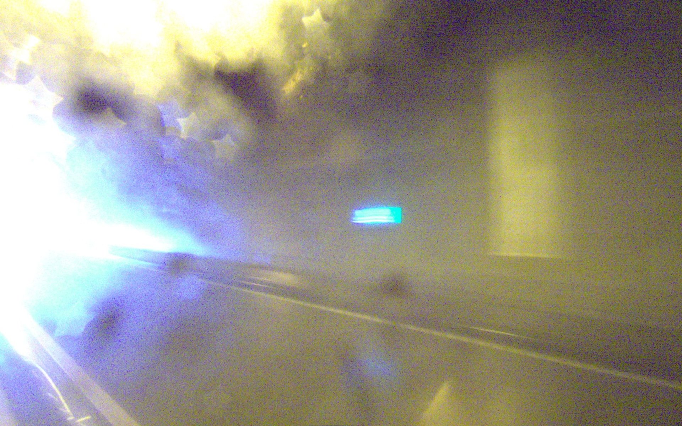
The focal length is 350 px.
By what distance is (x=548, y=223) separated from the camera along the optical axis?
5.25m

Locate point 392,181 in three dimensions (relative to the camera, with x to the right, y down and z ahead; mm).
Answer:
(1134, -585, 7046)

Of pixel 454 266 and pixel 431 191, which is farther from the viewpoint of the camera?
pixel 431 191

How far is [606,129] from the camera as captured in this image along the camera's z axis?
478 cm

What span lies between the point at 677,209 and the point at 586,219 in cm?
93

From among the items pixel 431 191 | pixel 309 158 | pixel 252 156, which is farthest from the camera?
pixel 252 156

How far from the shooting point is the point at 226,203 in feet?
36.6

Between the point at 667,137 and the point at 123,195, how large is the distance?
19.6 meters

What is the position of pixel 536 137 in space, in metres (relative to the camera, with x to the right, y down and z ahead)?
(3.02, -1.08, 5.32)

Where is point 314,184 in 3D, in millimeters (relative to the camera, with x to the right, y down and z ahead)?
(-508, -634, 8524)

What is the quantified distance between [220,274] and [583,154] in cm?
981

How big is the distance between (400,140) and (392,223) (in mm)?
1584

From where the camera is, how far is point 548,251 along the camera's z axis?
17.0ft

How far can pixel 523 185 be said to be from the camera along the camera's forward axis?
216 inches

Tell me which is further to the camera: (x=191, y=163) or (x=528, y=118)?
(x=191, y=163)

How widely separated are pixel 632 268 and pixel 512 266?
143cm

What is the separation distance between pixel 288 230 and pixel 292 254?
62cm

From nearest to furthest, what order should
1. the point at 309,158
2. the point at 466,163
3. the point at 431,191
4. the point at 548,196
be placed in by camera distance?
1. the point at 548,196
2. the point at 466,163
3. the point at 431,191
4. the point at 309,158

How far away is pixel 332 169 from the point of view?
318 inches

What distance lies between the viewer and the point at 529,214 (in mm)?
5444

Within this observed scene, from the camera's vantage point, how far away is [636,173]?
4.62 metres

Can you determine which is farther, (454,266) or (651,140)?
(454,266)

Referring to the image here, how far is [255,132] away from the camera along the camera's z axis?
9647 millimetres
